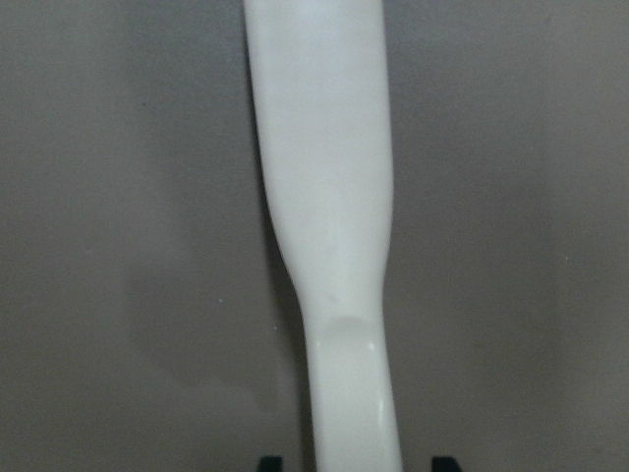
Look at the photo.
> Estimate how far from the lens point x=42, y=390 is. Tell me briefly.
Relative to the camera, point x=42, y=390 sits at a depth of 200 mm.
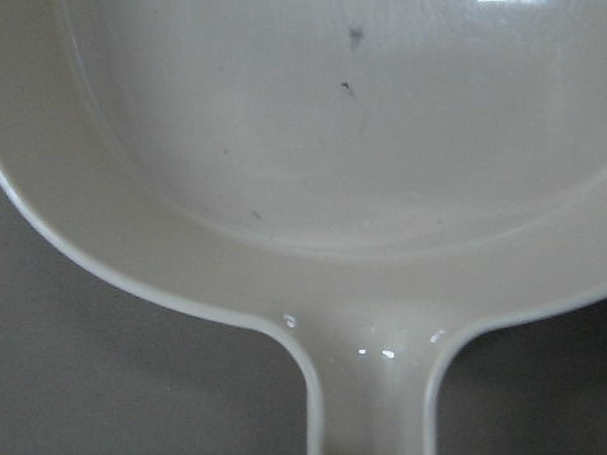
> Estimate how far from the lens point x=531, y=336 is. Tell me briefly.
Relative to the camera, point x=531, y=336 sits at a depth of 197 mm.
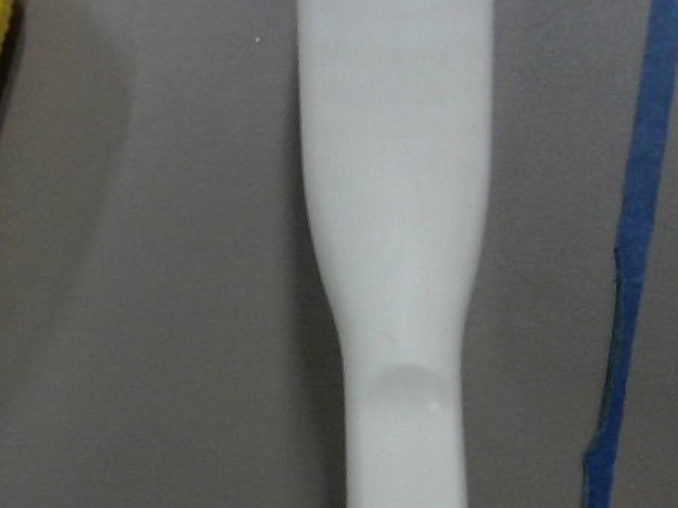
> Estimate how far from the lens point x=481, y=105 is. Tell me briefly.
Relative to the camera, point x=481, y=105 sits at a depth of 143 mm.
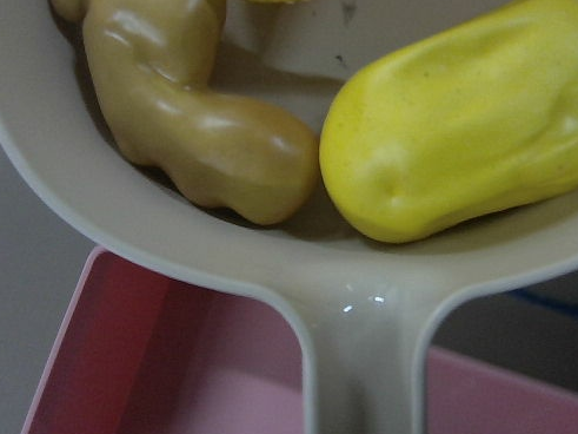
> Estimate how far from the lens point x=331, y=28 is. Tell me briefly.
Relative to the camera, point x=331, y=28 sits at a depth of 189 mm.
